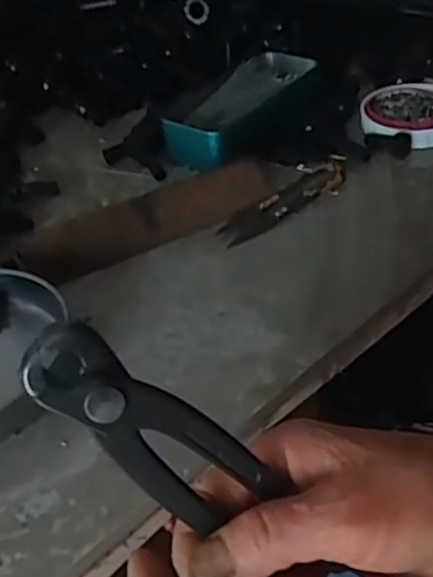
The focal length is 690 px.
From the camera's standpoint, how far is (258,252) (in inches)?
18.84

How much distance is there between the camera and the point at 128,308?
0.452 meters

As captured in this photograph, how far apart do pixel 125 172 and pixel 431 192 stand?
0.245m

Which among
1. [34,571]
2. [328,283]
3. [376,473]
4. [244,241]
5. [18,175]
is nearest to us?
[376,473]

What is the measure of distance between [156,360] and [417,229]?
207 mm

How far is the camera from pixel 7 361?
43.3cm

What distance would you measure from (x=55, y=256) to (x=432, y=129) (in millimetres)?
312

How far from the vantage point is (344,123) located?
23.22 inches

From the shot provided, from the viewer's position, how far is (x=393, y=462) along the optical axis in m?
0.229

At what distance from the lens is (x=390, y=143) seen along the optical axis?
565 millimetres

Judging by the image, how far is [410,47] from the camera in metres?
0.762

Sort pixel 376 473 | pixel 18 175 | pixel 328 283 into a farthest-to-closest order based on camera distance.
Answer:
pixel 18 175 > pixel 328 283 > pixel 376 473

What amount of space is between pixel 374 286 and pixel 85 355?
282 mm

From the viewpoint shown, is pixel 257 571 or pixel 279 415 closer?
pixel 257 571

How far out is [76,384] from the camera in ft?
0.672

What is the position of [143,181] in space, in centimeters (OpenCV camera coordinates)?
(-5.8, -8.4, 57.4)

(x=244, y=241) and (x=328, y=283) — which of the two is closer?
(x=328, y=283)

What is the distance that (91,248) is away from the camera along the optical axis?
1.609 ft

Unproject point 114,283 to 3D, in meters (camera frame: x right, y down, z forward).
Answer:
(-0.067, -0.002, 0.472)

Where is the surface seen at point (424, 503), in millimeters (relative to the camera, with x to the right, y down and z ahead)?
(70, 72, 220)

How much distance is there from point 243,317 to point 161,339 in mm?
52

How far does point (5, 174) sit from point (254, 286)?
25.7 centimetres

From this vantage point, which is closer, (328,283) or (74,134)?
(328,283)
